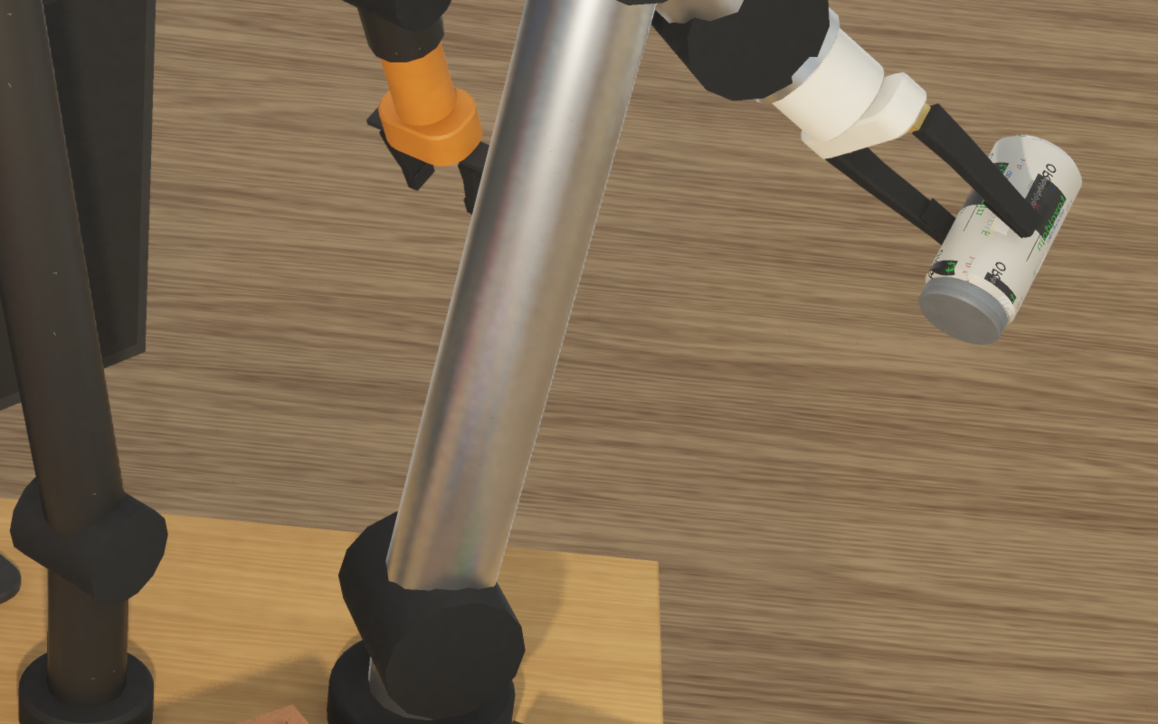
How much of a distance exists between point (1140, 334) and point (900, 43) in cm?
95.3

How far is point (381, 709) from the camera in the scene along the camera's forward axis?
1.89 meters

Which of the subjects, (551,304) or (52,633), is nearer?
(551,304)

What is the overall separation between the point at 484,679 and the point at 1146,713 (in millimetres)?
1564

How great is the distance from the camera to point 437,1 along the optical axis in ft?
5.95

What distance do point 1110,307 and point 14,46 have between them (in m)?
2.76

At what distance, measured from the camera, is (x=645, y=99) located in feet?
14.47

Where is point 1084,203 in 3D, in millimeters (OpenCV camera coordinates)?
(822, -258, 4284)

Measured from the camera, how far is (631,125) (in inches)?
170.40

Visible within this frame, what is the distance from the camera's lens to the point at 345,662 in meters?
1.93

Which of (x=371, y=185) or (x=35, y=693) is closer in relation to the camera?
(x=35, y=693)

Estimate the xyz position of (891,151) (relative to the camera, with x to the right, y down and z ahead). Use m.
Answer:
(0.517, -0.348, 4.356)

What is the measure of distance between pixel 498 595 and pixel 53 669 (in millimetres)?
316

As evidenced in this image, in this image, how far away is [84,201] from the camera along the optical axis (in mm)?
1970

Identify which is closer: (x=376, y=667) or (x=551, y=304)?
(x=551, y=304)

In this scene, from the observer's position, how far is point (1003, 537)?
3481mm

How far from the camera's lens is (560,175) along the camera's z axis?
166.0cm
